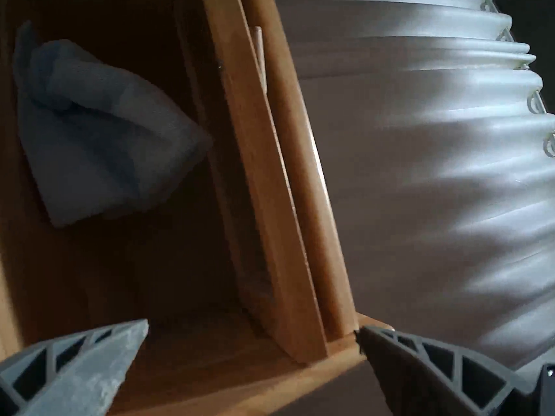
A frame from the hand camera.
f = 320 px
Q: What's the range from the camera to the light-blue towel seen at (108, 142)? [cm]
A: Roughly 25.4 cm.
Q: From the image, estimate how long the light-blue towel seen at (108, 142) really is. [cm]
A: around 15.7 cm
